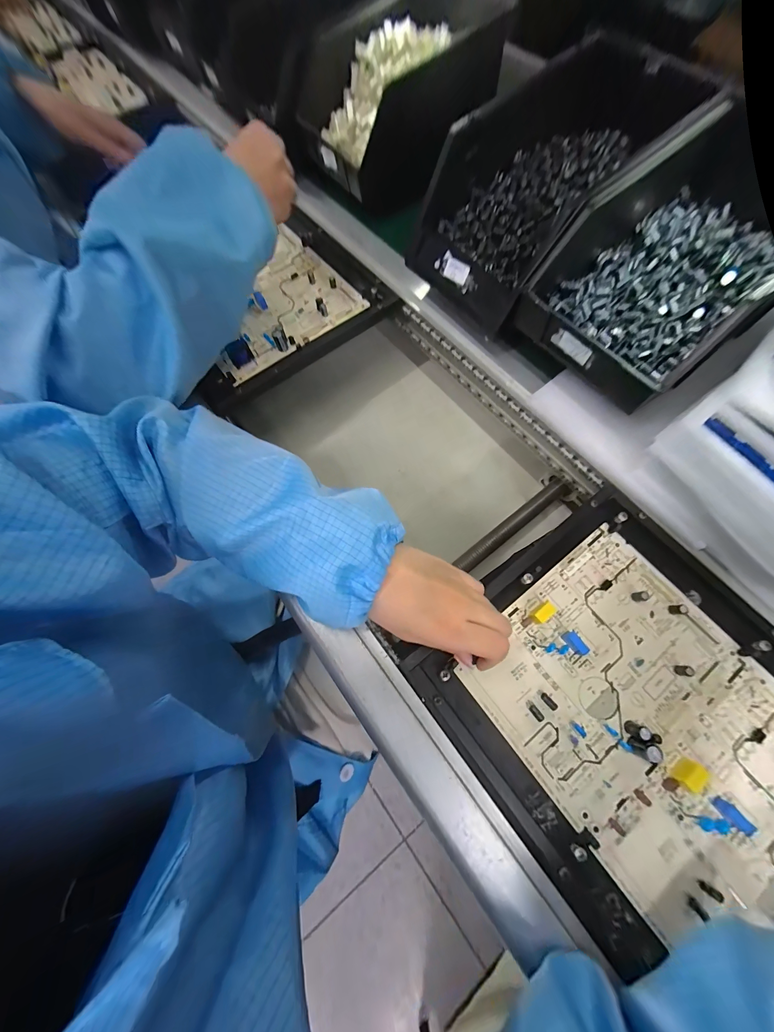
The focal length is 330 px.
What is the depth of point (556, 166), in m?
0.263
